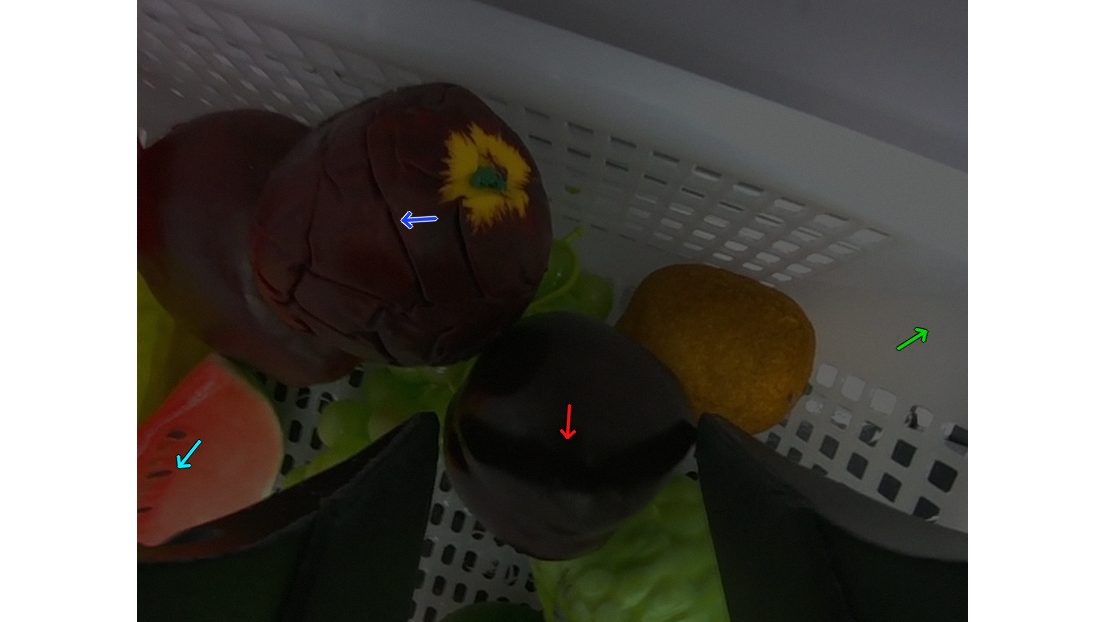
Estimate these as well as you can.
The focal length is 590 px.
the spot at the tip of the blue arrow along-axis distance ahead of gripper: 1.1 cm.
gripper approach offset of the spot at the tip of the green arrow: 2.1 cm.
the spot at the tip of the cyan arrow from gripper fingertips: 13.5 cm.
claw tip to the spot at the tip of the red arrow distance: 2.3 cm.
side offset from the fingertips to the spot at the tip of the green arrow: Right: 9.5 cm.
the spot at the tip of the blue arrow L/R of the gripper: Left.
